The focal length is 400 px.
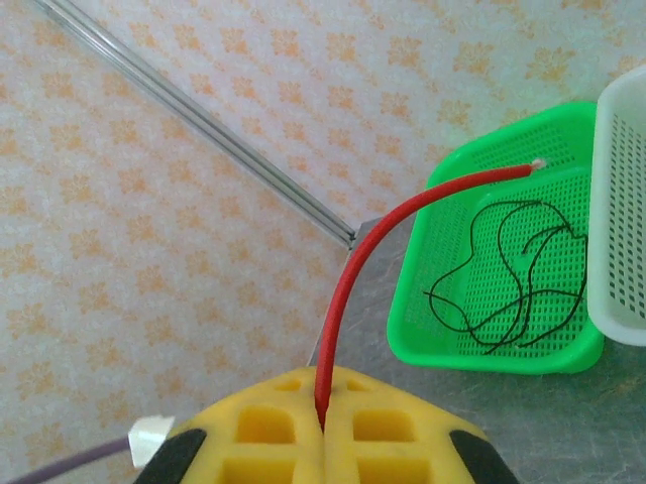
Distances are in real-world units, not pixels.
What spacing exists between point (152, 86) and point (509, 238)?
701 millimetres

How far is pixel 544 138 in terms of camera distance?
1.857 feet

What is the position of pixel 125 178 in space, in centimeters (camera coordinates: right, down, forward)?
(-37.2, -11.1, 72.5)

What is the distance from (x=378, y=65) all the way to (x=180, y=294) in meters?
0.534

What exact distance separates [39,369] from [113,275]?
0.174m

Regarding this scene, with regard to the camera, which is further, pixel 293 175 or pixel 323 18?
pixel 293 175

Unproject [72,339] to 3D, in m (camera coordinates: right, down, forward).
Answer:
(-0.411, 0.162, 0.630)

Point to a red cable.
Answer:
(348,287)

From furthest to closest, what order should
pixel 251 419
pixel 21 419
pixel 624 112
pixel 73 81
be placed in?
pixel 73 81 → pixel 21 419 → pixel 624 112 → pixel 251 419

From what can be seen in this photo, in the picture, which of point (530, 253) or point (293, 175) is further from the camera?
point (293, 175)

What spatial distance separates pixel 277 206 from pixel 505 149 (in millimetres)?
502

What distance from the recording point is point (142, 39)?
0.709m

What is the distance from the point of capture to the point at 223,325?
789 mm

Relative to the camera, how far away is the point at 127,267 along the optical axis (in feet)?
2.294

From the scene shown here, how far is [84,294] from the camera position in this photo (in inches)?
25.66

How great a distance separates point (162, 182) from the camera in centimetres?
76.4

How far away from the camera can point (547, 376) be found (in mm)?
447

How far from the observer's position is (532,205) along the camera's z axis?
59.3cm
